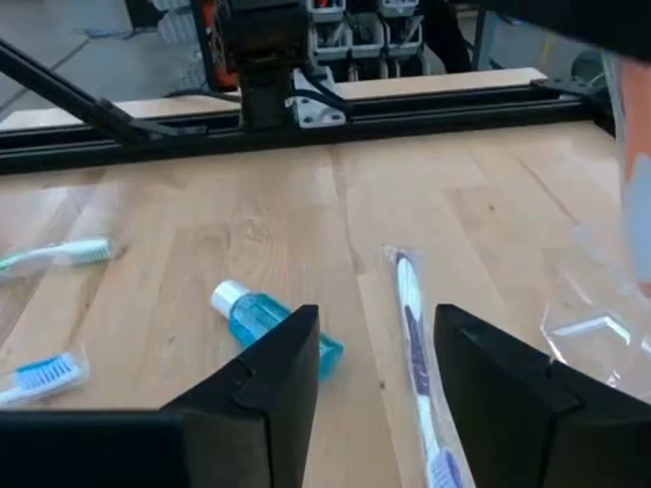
I'm wondering how far the cup at (616, 332) is from the spot at (229, 331).
Answer: 9.4 inches
When you look at this picture and think about how far things are from the camera, which would you say is nearer, the cup at (616, 332) or the spot at (332, 445)?
Answer: the spot at (332, 445)
Give me the range from the camera to the spot at (229, 331).
Answer: 11.1 inches
For this image, determine the depth of the spot at (402, 355).
Answer: 10.2 inches
Report the depth value at the spot at (183, 354).
Answer: 10.6 inches
I'd like to know which is nearer the camera: the spot at (505, 92) or the spot at (72, 190).
Answer: the spot at (72, 190)
If I drew a straight line from the spot at (402, 355) to the spot at (183, 354), how long would it be?
Answer: 5.2 inches
